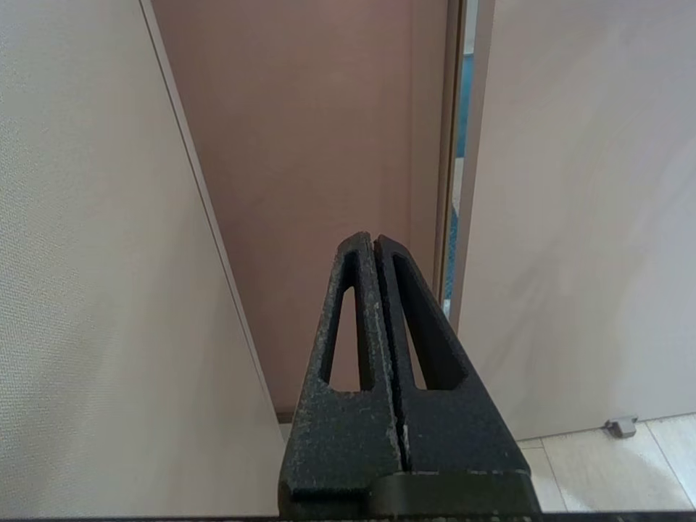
ok so the spot at column 372, row 80 and the spot at column 300, row 194, which one is further away from the camera in this shot the spot at column 300, row 194
Which is the more distant of the spot at column 293, row 214 and the spot at column 553, row 20? the spot at column 293, row 214
Pick the farther one: the spot at column 280, row 210 or the spot at column 296, row 98. the spot at column 280, row 210
